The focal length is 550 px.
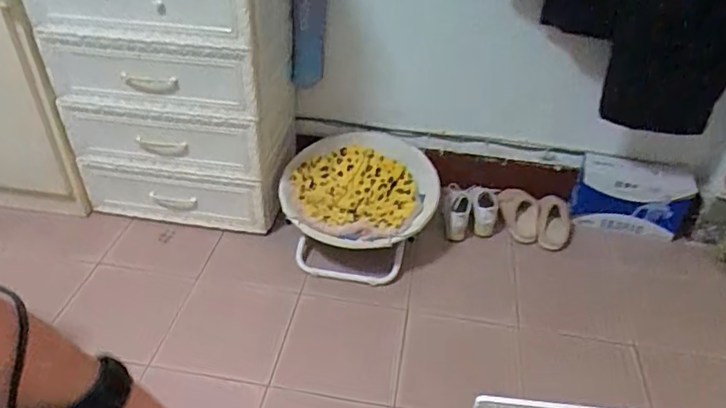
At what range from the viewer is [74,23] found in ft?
4.266

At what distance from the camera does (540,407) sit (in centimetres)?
108.9

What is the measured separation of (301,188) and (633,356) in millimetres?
998

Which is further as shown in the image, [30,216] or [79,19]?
[30,216]

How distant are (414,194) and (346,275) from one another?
30.3cm

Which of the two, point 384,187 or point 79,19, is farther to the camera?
point 384,187

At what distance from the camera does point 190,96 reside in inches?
54.24

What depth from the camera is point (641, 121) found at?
1747mm

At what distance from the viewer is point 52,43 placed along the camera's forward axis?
1349 mm

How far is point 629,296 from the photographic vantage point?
5.296 feet

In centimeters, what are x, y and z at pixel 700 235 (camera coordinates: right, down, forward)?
(107.4, 10.0, 176.5)

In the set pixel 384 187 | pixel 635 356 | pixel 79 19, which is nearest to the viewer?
pixel 79 19

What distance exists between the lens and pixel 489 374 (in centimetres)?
154.1

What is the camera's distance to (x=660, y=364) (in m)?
1.535

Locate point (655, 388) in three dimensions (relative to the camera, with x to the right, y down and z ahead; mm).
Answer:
(820, 516, 1554)

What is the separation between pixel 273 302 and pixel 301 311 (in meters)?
0.091

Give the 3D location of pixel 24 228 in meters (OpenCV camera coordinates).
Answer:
(-1.043, 0.076, 1.710)

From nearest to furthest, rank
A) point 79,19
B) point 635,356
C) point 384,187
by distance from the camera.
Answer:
point 79,19
point 635,356
point 384,187

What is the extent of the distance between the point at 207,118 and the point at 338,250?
48.8cm

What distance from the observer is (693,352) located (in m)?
1.531

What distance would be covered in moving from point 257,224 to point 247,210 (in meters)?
0.050

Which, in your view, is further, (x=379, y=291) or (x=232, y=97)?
(x=379, y=291)

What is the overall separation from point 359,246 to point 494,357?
1.572ft
